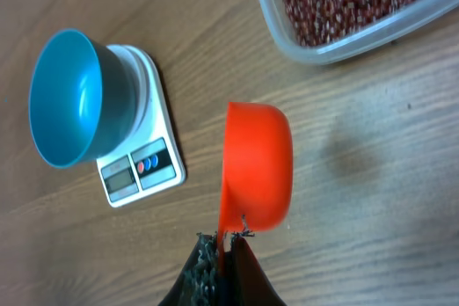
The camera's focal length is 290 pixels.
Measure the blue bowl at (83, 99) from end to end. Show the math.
True size ≈ 16.2 cm
Endpoints: (59, 31), (96, 158)
Size in pixels = √((96 − 59)² + (158 − 31)²) = 132 px
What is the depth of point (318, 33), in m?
0.239
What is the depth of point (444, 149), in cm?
22.6
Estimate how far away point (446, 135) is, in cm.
22.5
